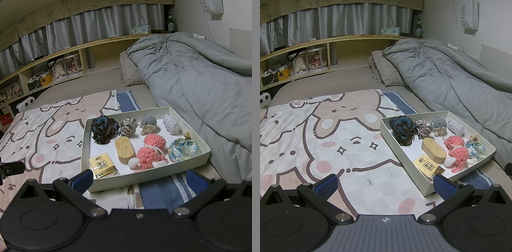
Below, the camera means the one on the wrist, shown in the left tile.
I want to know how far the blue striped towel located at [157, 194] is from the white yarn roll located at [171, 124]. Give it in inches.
It comes to 9.3 in.
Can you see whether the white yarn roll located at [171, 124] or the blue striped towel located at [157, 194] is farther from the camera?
My answer is the white yarn roll.
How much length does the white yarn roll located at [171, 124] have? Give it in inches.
It's about 3.1 in long.
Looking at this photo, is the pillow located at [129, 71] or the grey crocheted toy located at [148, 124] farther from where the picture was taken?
That would be the pillow.
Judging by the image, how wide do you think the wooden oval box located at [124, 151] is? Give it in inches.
Around 1.8 in across.
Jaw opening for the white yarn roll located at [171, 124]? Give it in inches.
It's about 1.9 in across.
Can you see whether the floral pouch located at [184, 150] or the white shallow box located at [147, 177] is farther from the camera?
the floral pouch
